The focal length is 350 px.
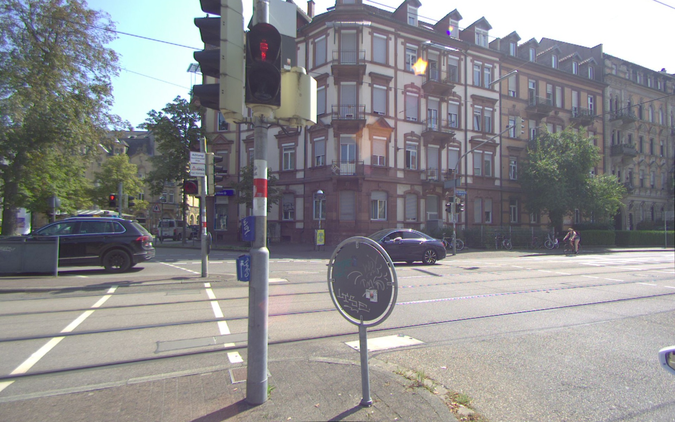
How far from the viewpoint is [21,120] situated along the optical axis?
42.0 ft

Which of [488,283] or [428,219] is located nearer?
[488,283]

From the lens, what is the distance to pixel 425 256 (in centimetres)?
1392

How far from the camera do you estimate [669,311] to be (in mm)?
6162

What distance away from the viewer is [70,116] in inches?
593

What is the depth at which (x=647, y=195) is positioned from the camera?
131 feet

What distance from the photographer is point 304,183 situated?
2596cm

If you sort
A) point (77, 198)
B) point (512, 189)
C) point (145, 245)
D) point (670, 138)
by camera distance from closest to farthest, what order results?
point (145, 245) → point (512, 189) → point (670, 138) → point (77, 198)

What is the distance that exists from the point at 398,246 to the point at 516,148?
2312 centimetres

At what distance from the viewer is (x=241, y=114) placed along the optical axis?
101 inches

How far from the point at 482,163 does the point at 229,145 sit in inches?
848

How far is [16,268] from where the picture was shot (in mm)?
8601

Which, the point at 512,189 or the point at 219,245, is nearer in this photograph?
the point at 219,245

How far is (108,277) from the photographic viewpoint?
1007cm

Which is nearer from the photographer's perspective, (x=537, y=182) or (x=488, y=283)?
(x=488, y=283)

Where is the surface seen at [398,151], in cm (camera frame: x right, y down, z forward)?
(438, -443, 2578)

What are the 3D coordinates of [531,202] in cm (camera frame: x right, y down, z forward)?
(1466, -81, 2655)

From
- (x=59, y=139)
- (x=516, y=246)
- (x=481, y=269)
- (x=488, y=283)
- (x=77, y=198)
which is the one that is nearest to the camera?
(x=488, y=283)

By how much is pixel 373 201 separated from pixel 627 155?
3045 centimetres

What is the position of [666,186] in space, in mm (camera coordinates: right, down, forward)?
(38181, -3023, 40512)

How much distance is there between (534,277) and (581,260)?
280 inches

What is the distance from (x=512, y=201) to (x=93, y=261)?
31204mm

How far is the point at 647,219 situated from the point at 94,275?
1979 inches
